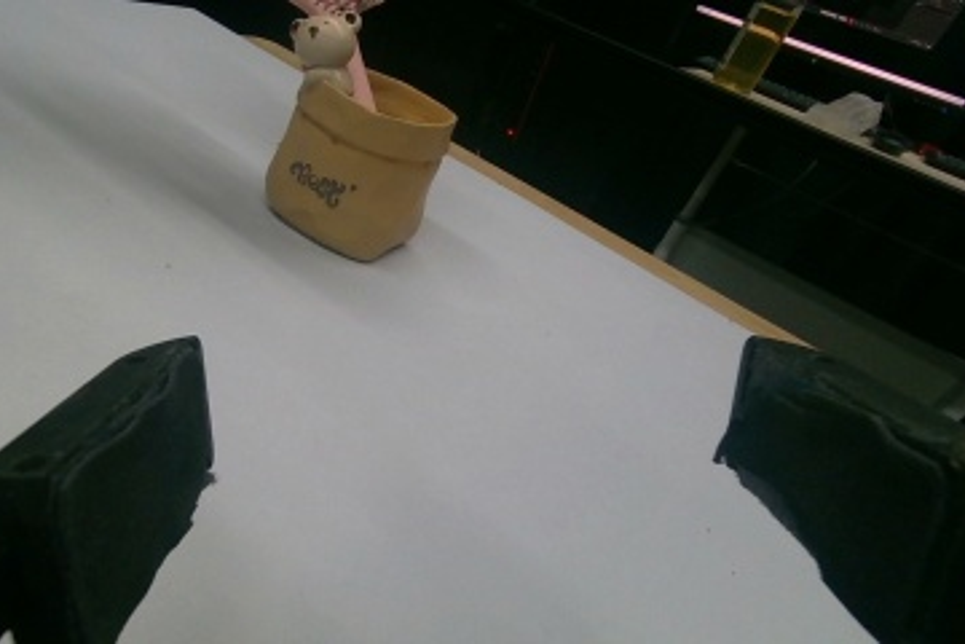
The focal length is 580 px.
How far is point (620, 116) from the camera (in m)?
1.63
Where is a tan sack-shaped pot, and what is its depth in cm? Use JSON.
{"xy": [355, 162], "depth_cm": 27.2}
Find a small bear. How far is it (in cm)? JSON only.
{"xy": [323, 33], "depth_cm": 25.8}
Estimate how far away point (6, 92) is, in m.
0.33
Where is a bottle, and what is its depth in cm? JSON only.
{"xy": [757, 46], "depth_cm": 107.3}
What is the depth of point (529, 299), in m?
0.33
